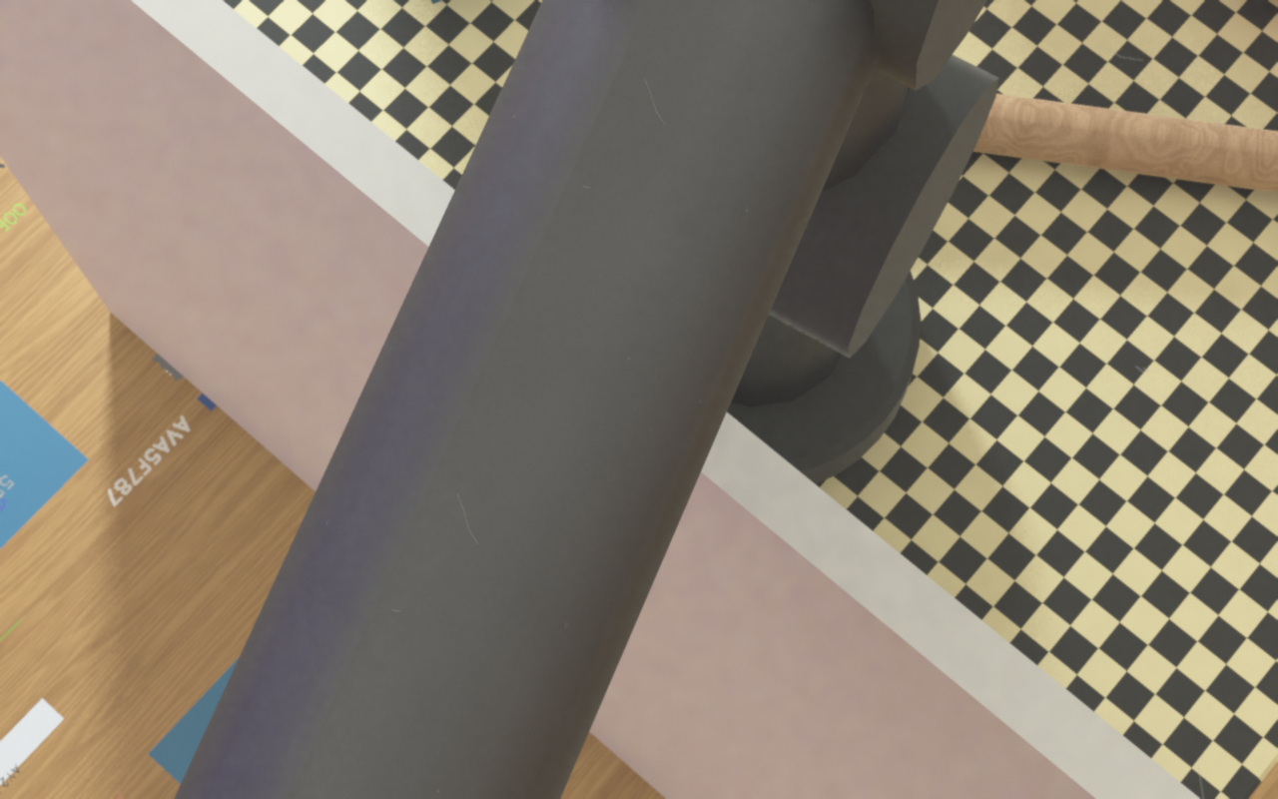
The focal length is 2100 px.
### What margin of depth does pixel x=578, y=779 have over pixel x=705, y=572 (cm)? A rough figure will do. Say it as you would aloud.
sixty-seven centimetres

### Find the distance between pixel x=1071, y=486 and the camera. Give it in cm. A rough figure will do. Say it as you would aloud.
eighty-four centimetres

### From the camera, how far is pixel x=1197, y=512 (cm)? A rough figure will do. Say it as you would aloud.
eighty-four centimetres

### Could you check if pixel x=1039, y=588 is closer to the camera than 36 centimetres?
no

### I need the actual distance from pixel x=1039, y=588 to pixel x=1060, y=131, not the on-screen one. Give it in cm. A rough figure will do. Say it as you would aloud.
nineteen centimetres

